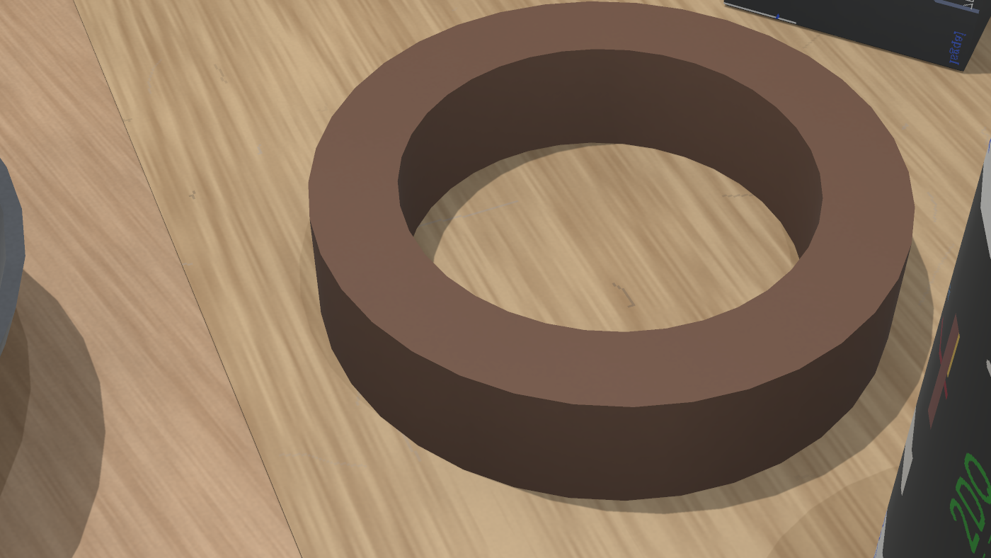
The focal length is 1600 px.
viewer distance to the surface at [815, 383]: 10 inches
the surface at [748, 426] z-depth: 10 inches
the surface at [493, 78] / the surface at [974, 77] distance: 4 inches
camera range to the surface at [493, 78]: 12 inches
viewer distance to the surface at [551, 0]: 14 inches
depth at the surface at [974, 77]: 14 inches
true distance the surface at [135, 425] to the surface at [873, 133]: 6 inches
